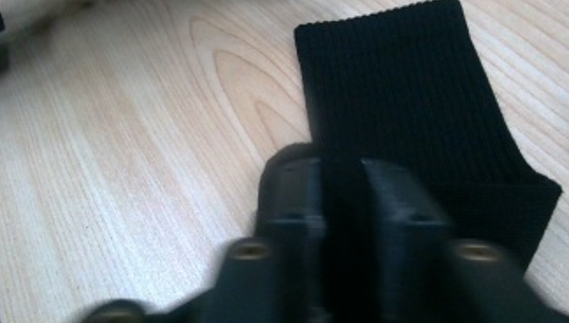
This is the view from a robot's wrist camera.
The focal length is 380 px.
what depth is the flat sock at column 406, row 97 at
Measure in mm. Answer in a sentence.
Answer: It's 154mm away.
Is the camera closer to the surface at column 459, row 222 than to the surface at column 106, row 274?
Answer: Yes
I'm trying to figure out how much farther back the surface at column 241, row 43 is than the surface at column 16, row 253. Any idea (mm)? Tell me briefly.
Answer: 34mm more distance.
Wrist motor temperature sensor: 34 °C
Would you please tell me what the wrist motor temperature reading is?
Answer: 34 °C
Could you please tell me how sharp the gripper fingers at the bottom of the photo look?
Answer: Blurry and out of focus
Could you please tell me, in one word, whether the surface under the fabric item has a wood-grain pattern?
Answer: Yes
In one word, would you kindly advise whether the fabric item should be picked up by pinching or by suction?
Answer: Pinching
